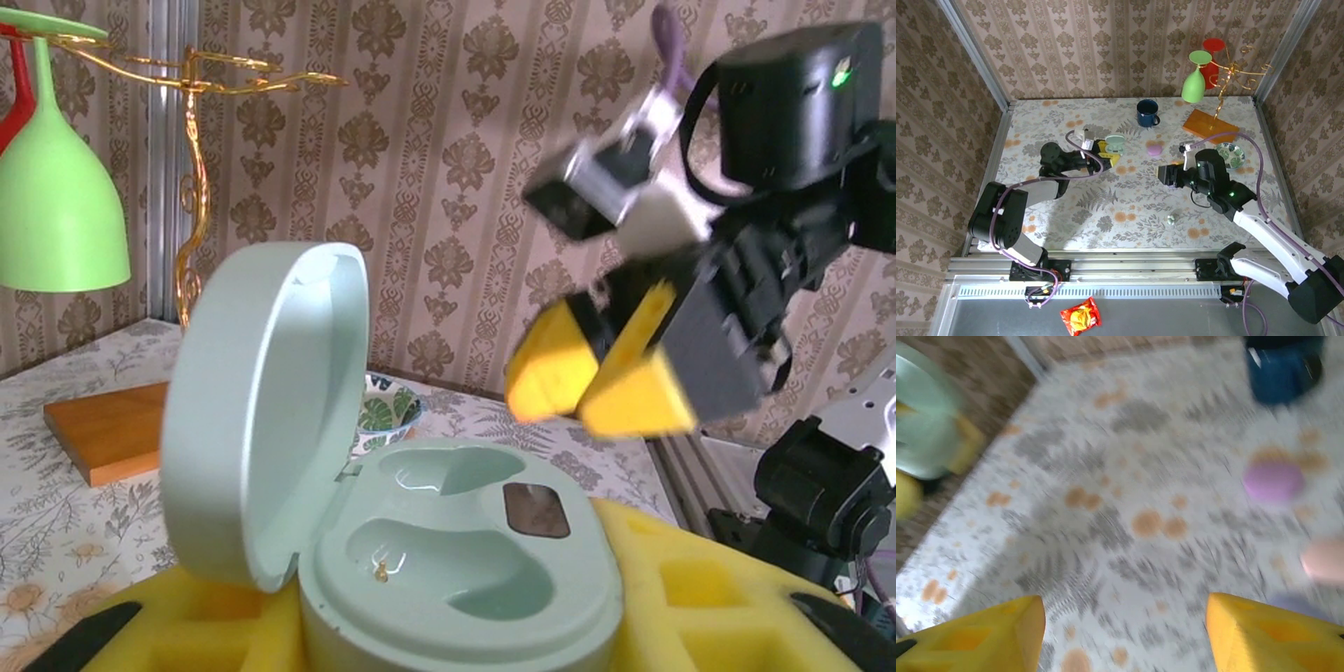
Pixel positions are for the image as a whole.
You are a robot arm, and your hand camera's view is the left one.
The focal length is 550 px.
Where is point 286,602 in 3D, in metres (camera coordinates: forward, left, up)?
(0.063, 0.019, -0.031)

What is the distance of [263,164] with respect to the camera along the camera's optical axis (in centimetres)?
73.7

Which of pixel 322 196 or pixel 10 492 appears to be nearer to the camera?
pixel 10 492

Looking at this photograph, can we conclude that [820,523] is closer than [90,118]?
Yes

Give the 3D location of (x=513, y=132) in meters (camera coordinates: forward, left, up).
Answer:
(0.686, -0.076, 0.258)

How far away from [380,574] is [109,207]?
0.41m

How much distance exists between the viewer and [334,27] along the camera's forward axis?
2.211 feet

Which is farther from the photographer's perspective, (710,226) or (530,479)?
(710,226)

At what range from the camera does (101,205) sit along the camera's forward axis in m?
0.37

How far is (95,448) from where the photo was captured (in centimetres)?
45.5

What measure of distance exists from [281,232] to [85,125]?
251 millimetres

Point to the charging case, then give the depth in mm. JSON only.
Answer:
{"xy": [462, 553], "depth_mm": 70}

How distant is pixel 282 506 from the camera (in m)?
0.08

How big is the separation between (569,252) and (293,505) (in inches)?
26.76

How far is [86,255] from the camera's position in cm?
37.1

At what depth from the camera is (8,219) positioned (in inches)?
13.71

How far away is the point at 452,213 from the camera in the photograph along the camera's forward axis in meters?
0.72

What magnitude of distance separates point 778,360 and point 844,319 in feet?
1.97
